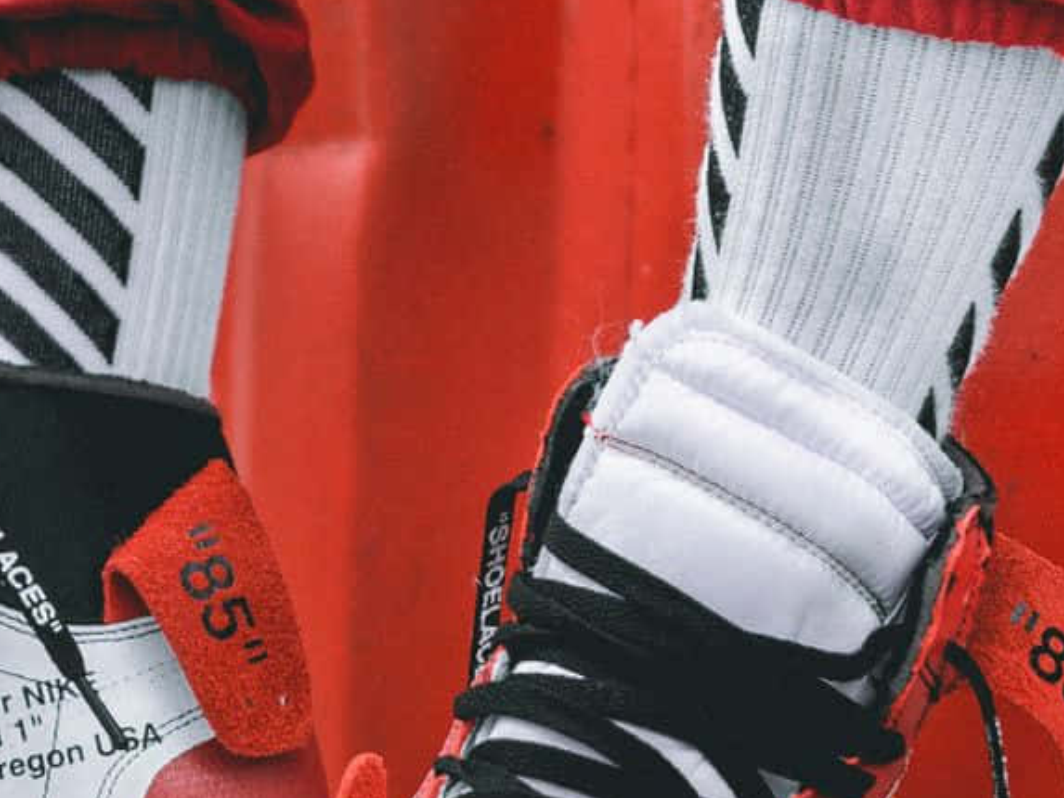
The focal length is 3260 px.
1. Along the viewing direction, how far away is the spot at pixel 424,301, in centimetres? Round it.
About 113 centimetres.
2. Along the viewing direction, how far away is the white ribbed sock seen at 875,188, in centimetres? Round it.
About 71 centimetres.
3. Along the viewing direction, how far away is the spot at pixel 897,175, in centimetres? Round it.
About 71 centimetres.
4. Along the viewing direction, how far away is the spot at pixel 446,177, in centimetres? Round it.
About 112 centimetres.
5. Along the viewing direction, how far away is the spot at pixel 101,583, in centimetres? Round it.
About 88 centimetres.
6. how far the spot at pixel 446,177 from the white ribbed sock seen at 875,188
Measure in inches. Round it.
The distance is about 16 inches.
